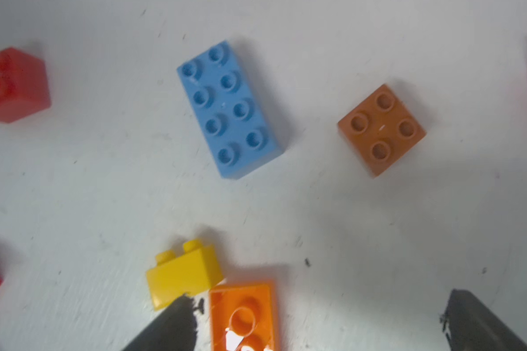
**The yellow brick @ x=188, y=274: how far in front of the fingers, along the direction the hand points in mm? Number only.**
43

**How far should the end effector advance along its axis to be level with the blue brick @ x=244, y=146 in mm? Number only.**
72

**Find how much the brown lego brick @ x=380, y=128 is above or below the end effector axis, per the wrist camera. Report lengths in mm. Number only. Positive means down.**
-26

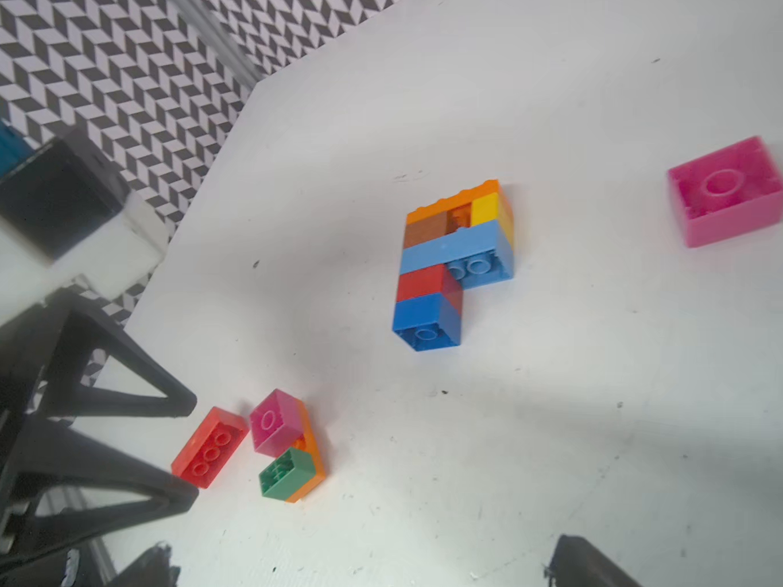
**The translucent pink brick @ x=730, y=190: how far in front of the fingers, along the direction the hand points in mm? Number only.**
113

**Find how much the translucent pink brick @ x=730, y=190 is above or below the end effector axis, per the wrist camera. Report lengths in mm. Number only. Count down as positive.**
-68

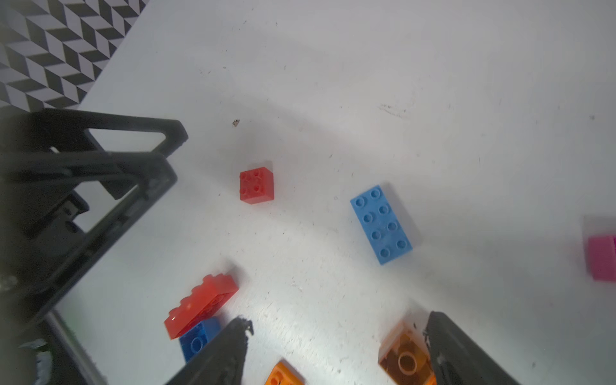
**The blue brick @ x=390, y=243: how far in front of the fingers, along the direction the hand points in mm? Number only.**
93

